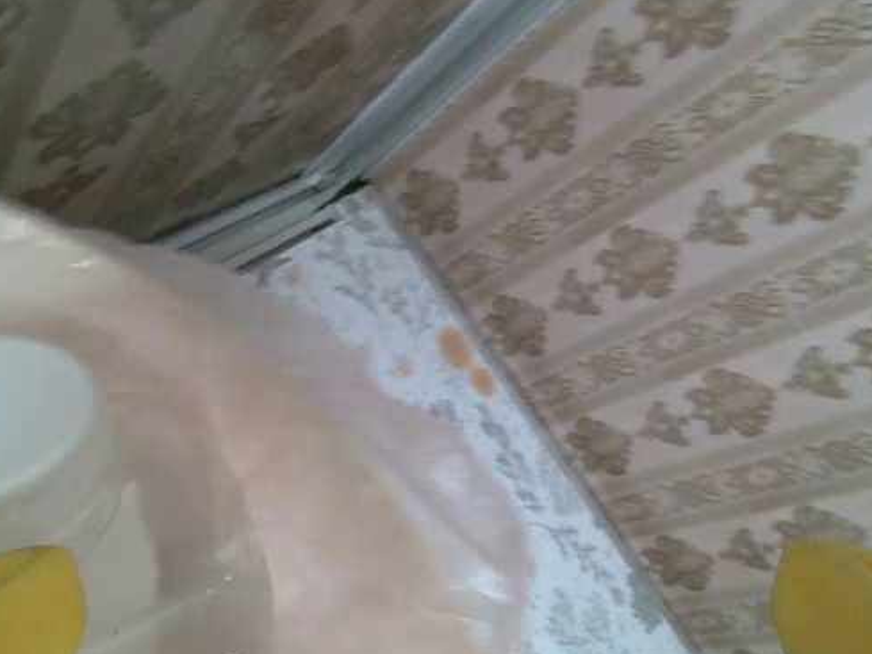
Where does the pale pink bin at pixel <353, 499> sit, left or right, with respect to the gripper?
left
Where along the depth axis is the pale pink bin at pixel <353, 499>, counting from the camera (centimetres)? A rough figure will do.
14 cm
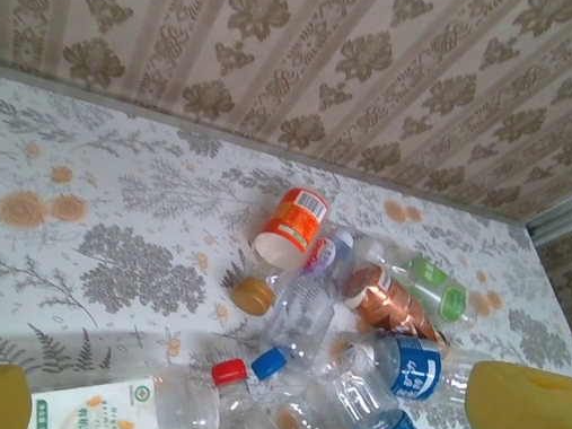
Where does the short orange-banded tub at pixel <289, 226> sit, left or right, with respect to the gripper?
right
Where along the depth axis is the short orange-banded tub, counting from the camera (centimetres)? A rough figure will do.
46 cm
